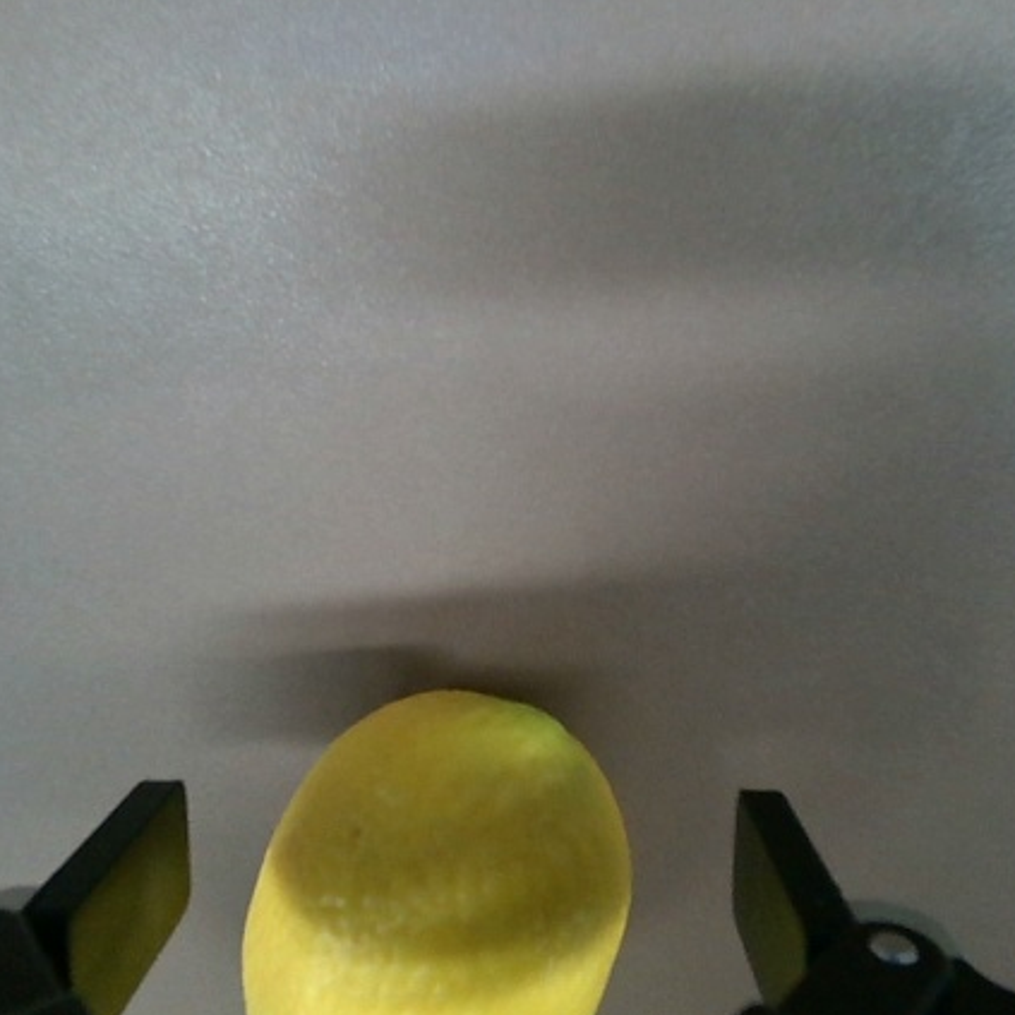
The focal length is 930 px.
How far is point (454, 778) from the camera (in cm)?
14.4
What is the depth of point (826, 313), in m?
0.17
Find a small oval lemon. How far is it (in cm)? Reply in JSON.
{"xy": [437, 869], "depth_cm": 13.6}
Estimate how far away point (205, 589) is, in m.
0.18
